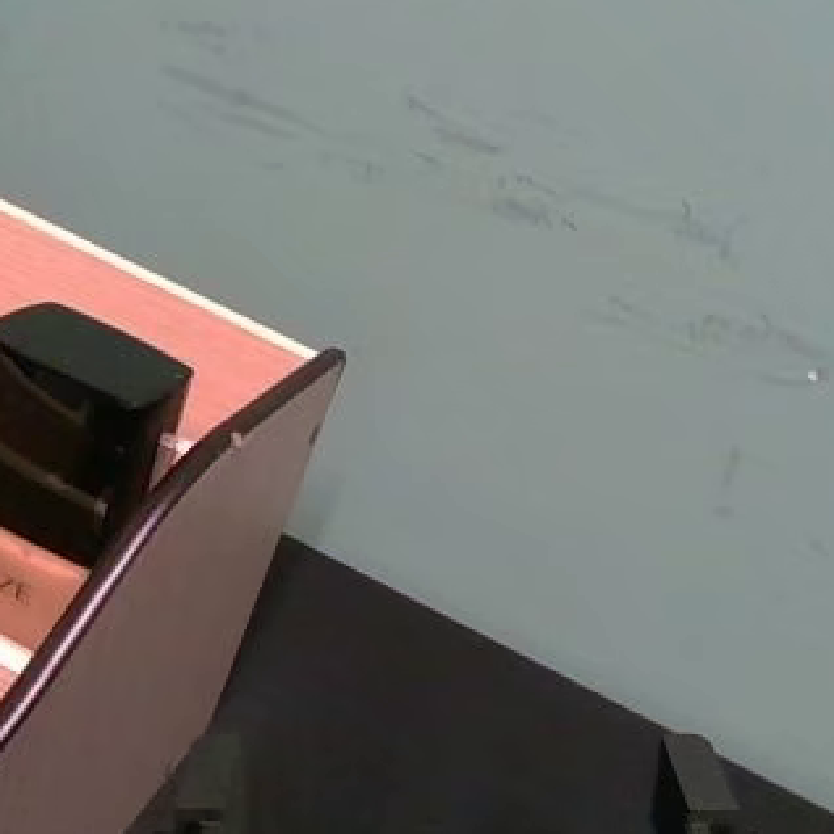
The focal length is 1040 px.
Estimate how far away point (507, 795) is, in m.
0.356
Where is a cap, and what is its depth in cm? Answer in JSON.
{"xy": [74, 402], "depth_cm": 19.8}
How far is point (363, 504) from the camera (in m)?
0.445
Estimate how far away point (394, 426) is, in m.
0.428
